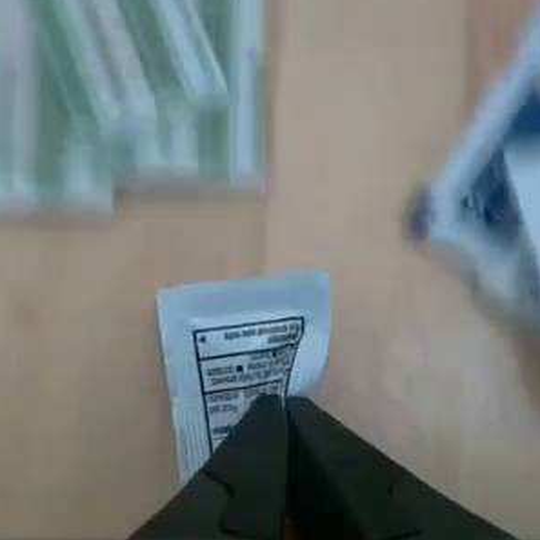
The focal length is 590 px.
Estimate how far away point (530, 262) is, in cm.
12.2
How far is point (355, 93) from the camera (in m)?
0.137
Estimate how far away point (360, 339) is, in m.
0.125
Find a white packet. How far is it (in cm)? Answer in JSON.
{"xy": [246, 328], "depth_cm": 12.1}
